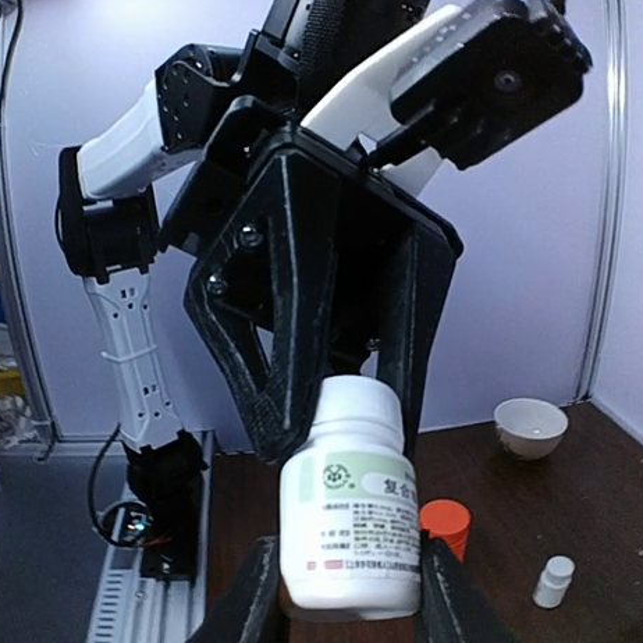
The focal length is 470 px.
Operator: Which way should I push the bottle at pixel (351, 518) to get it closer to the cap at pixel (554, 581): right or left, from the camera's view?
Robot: right
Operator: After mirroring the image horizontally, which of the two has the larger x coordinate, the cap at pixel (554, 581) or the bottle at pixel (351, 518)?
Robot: the bottle
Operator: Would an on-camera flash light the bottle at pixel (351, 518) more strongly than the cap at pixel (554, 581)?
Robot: yes
